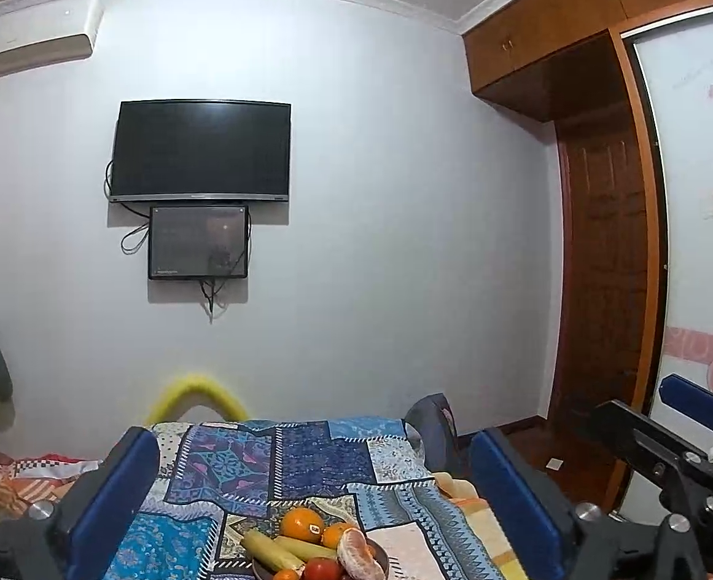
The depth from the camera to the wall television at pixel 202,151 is 52.5 inches.
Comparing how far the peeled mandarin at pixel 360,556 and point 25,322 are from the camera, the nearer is the peeled mandarin at pixel 360,556.
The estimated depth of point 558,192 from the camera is 84.4 inches.
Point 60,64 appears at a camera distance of 42.9 inches.
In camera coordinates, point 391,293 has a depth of 69.3 inches.
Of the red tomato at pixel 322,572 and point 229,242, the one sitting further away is point 229,242.
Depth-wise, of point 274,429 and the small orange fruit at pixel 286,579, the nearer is the small orange fruit at pixel 286,579.
